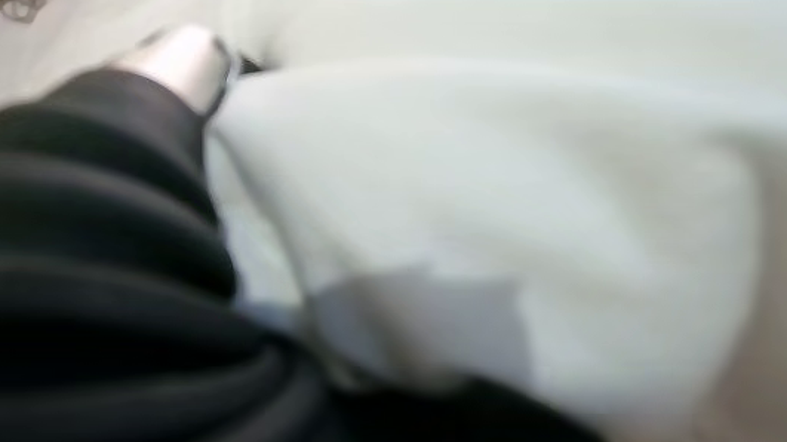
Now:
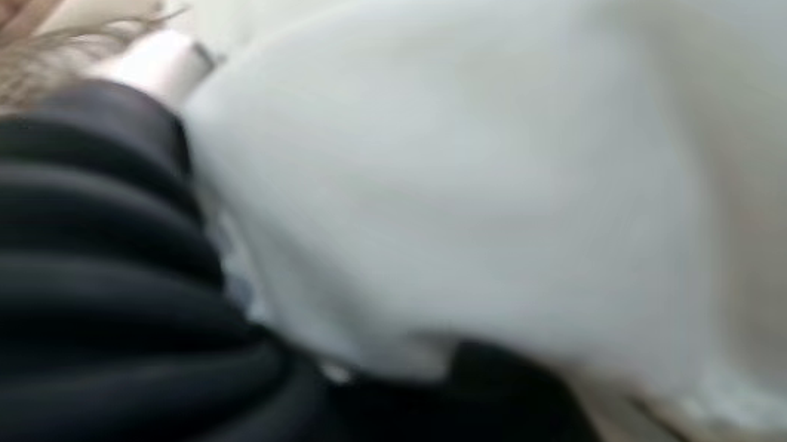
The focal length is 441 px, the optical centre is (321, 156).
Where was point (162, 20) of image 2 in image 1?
out of view
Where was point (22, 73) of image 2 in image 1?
out of view
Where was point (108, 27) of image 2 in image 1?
out of view
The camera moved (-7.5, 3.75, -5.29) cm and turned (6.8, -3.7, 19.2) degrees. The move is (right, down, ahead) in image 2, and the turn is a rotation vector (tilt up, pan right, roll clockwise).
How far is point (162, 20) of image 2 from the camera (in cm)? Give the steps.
Same point in image 1: out of view, so can't triangulate
Depth ≈ 116.2 cm
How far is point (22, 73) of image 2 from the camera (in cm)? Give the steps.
Same point in image 1: out of view, so can't triangulate
Depth ≈ 89.4 cm
